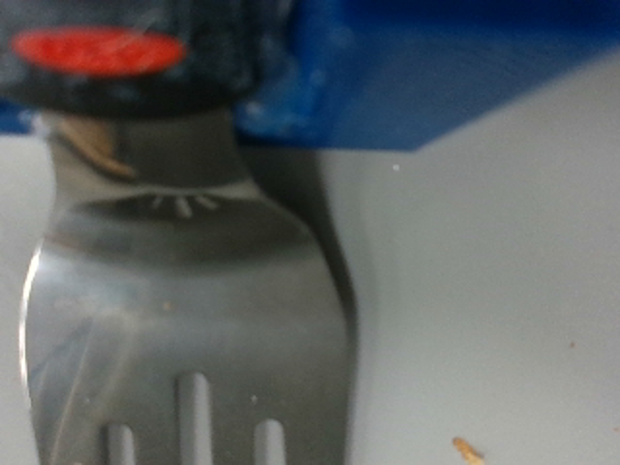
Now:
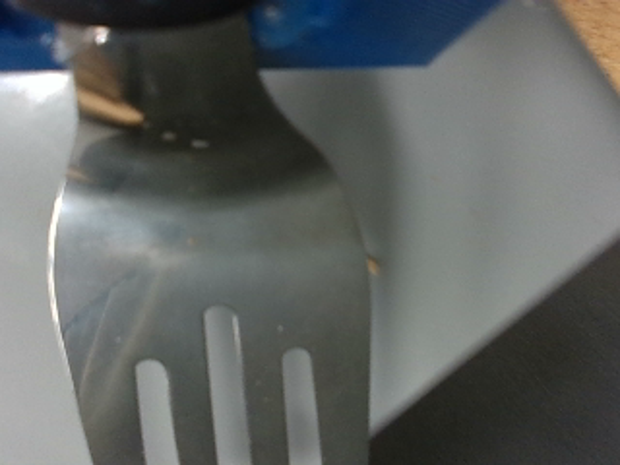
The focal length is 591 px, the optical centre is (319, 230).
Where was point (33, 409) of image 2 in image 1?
out of view
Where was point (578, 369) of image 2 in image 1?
out of view
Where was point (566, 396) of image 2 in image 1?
out of view
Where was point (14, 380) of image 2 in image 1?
out of view
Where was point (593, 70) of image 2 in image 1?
out of view
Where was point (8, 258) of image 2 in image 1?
out of view
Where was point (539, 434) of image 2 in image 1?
out of view
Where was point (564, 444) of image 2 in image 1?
out of view
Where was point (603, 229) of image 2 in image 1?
out of view
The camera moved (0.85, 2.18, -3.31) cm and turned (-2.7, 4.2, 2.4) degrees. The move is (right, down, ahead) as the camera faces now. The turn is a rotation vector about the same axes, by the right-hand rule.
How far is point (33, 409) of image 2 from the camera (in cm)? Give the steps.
Match in image 1: out of view, so can't triangulate
Estimated depth ≈ 13.2 cm
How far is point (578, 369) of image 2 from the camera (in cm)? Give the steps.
Match in image 1: out of view, so can't triangulate
Estimated depth ≈ 30.4 cm
